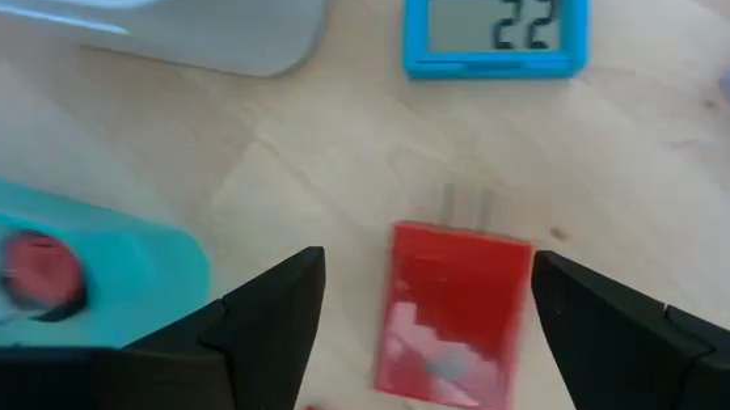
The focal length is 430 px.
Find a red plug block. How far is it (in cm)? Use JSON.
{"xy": [460, 269], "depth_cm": 13.0}
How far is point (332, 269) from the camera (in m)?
0.165
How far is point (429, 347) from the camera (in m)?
0.131
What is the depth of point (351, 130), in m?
0.166
